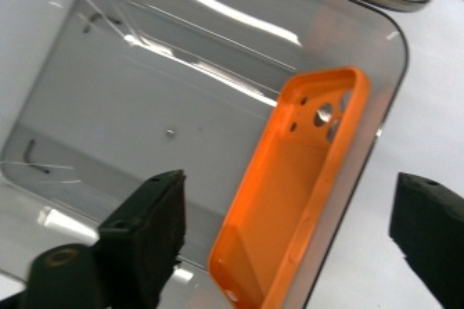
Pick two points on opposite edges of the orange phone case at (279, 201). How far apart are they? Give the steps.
True size ≈ 15.1 cm
Opposite edges: (234, 306), (336, 70)
Apparent size = sqrt((336 - 234)^2 + (306 - 70)^2) = 257 px
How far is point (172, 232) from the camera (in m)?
0.088
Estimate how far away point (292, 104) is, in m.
0.219
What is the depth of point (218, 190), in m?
0.225
